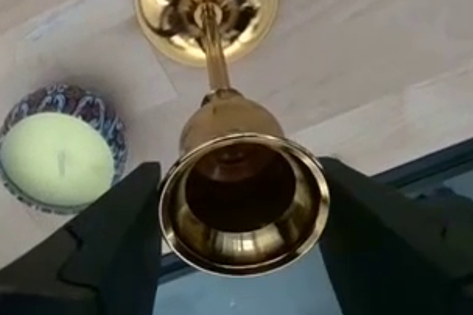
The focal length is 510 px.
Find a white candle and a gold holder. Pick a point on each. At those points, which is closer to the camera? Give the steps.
White candle: at (55, 155), depth ≈ 23.7 cm
Gold holder: at (246, 198), depth ≈ 10.1 cm
Compare the depths: 10.1 < 23.7
Closer: gold holder
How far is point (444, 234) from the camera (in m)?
0.07
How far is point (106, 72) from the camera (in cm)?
25.7
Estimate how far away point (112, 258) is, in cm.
6.5
